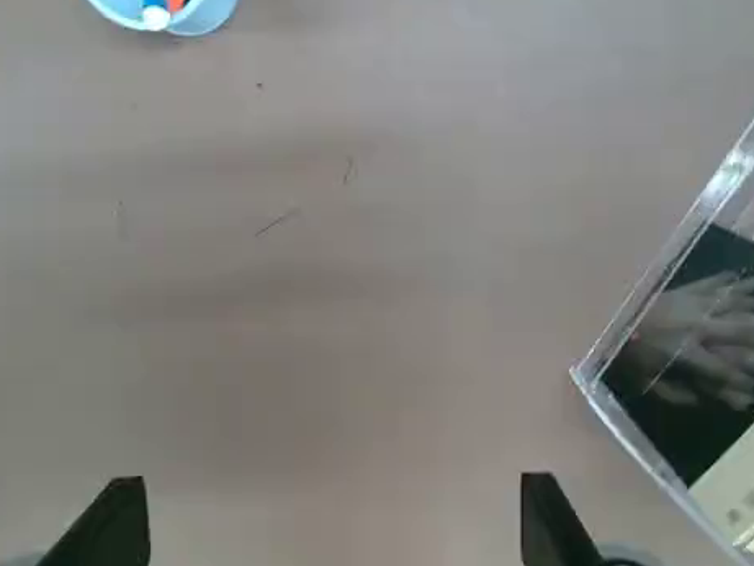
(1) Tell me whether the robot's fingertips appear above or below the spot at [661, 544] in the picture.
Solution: Above.
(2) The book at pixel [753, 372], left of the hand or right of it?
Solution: Right.
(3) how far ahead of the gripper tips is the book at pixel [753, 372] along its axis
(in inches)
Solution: 10.2in.
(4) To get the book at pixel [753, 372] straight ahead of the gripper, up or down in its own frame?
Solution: Down.
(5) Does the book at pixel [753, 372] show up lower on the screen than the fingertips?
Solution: No.
